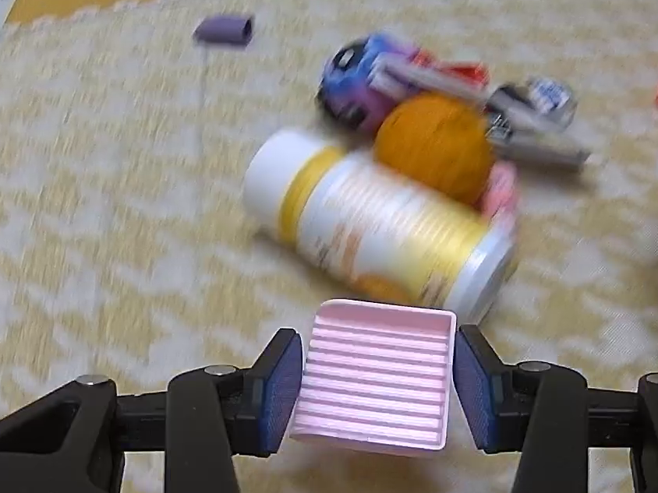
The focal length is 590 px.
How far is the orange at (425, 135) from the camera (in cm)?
25.3
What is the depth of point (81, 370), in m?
0.201
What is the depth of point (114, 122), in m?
0.308
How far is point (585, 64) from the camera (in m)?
0.388
